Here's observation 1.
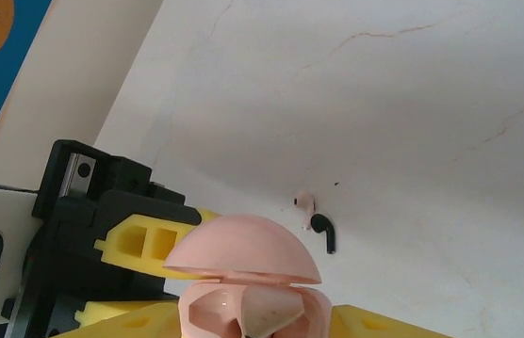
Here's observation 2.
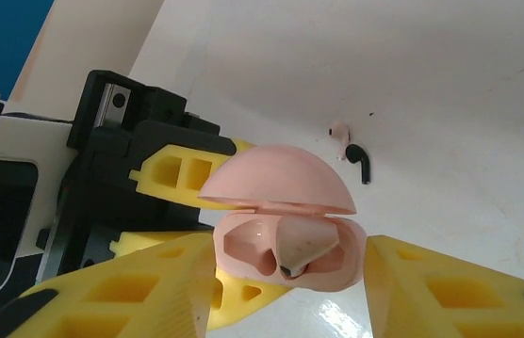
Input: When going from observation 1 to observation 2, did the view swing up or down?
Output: down
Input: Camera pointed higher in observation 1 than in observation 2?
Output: yes
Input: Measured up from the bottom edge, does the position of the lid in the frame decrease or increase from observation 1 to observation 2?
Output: increase
